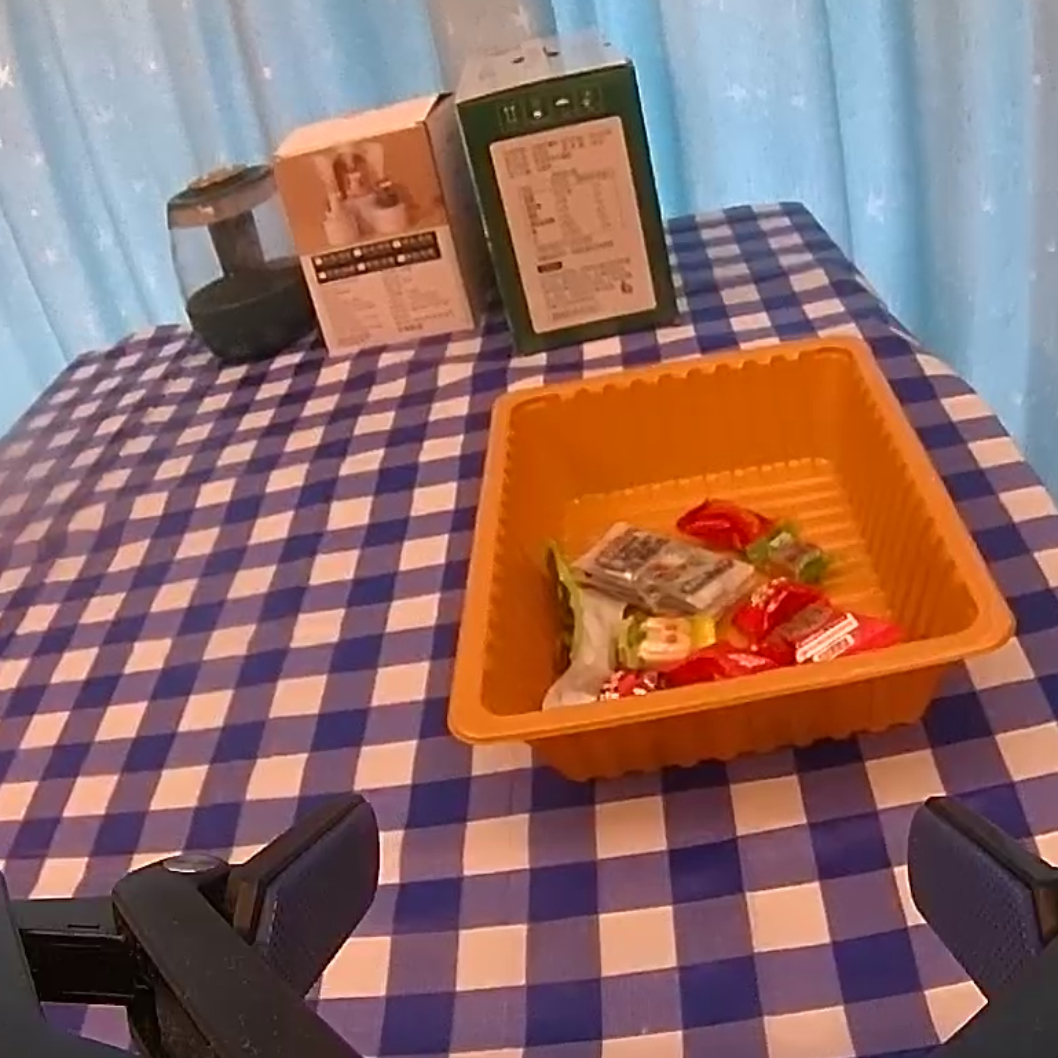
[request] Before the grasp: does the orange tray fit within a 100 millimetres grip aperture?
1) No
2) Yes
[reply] 1)
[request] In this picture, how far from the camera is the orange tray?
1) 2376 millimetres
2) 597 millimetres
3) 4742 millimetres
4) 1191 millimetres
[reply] 2)
